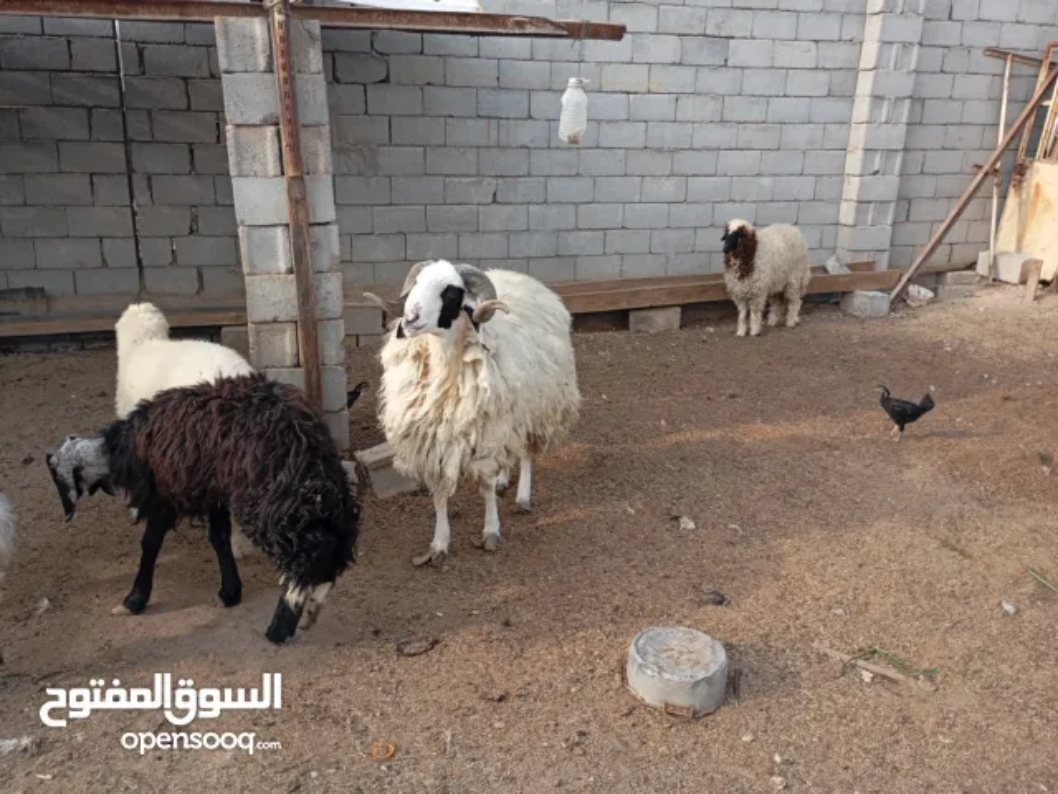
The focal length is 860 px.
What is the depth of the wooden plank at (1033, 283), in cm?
678.4
